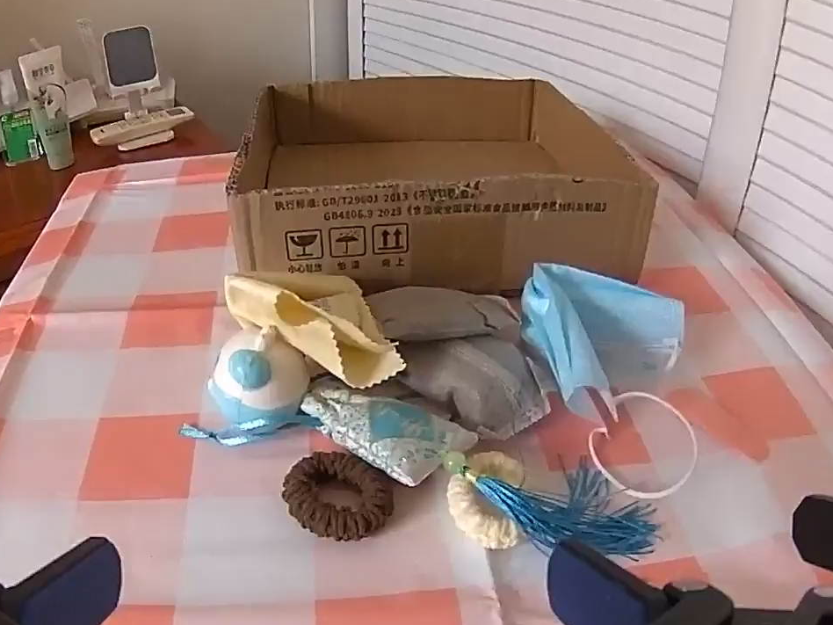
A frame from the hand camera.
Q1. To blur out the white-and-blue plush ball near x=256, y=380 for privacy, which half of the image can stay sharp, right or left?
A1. Right.

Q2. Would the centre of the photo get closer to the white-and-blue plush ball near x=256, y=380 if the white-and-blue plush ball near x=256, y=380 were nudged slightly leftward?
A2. No.

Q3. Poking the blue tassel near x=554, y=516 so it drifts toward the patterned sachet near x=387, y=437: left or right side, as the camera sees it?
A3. Right.

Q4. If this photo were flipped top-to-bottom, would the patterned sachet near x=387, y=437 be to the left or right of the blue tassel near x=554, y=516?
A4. Left.

